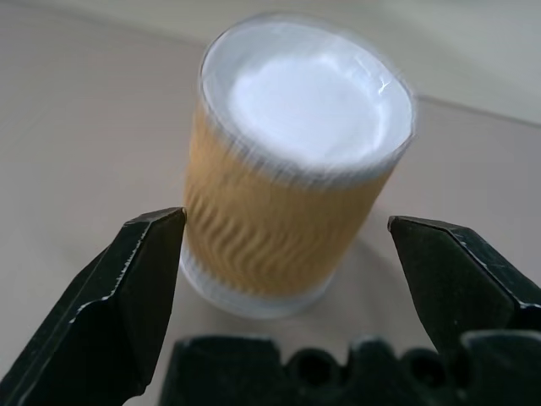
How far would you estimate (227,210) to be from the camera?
0.092m

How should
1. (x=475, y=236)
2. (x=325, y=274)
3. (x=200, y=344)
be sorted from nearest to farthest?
(x=200, y=344), (x=475, y=236), (x=325, y=274)

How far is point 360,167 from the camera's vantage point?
86 mm

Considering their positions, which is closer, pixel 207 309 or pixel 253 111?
pixel 253 111

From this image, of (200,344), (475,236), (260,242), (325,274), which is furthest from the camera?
(325,274)

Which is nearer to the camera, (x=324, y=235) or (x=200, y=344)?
(x=200, y=344)

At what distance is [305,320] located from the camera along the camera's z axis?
12.1cm

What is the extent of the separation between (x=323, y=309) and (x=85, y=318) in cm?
8.7

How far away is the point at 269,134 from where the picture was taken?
8.1 centimetres

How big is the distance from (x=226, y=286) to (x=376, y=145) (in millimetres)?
66

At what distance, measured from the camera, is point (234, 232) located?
9.5 cm

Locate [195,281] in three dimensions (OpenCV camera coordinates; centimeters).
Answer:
(-2.6, 2.9, 12.2)

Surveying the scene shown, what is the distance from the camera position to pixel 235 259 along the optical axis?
0.102m

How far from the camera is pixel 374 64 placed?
0.107 meters

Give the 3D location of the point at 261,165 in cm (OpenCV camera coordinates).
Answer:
(-0.1, -0.9, 7.9)

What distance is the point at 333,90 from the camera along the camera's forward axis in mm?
96

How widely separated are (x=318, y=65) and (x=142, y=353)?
0.294ft

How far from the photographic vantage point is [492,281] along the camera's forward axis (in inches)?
2.46

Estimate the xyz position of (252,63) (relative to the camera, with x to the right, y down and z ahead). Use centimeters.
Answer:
(-0.4, -3.9, 9.5)

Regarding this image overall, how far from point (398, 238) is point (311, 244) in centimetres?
2.6

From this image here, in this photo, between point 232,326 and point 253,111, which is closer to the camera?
point 253,111

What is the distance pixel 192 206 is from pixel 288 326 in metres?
0.056

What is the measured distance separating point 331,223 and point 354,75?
0.045 m
